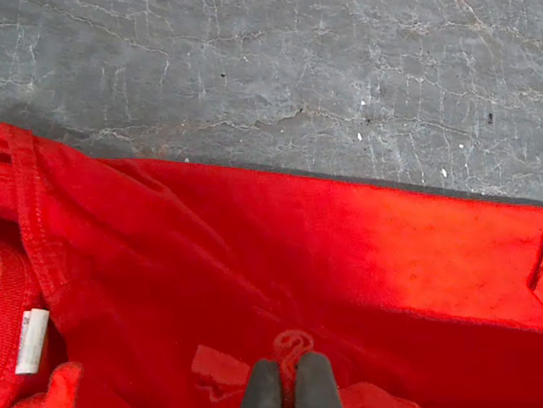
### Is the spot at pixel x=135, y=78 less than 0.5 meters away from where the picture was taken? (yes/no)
yes

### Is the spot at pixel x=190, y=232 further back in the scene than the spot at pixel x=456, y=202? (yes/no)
no

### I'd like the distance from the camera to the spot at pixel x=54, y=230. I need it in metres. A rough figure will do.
0.26 meters

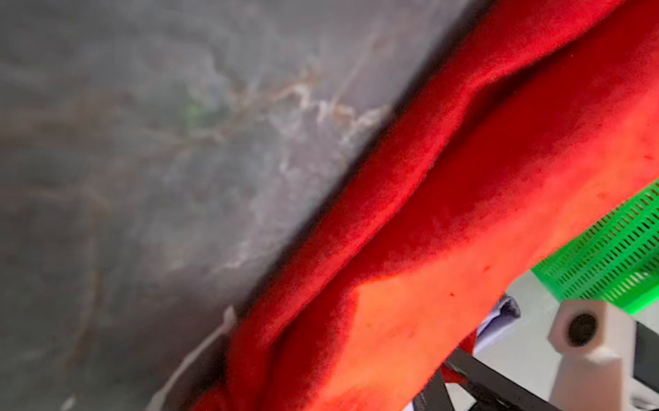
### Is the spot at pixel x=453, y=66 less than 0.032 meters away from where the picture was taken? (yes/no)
no

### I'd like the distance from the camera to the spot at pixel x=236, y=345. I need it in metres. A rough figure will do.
0.07 meters

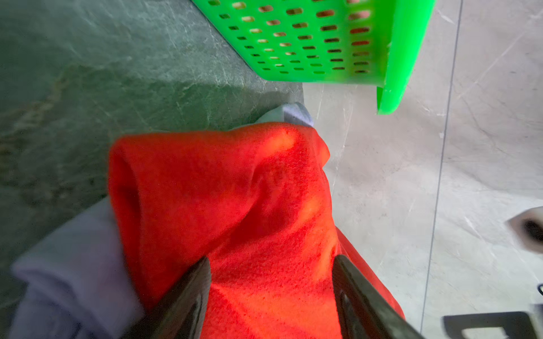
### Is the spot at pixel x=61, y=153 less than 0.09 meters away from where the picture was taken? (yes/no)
yes

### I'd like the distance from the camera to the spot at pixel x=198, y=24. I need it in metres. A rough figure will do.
0.11 meters

